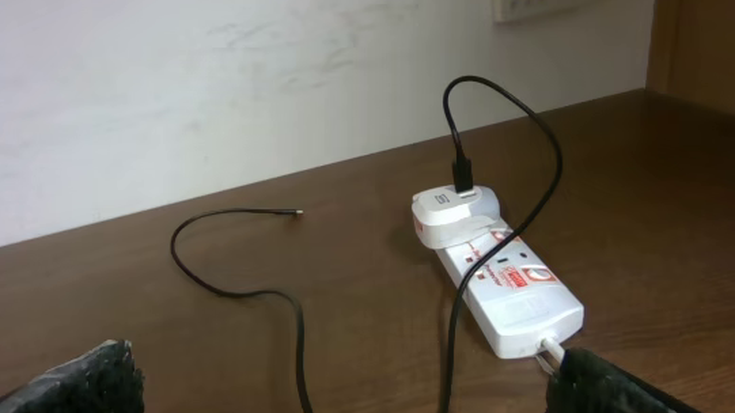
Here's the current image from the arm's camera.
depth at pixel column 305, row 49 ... 552 millimetres
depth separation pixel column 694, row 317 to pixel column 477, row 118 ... 346 millimetres
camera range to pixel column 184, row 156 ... 581 millimetres
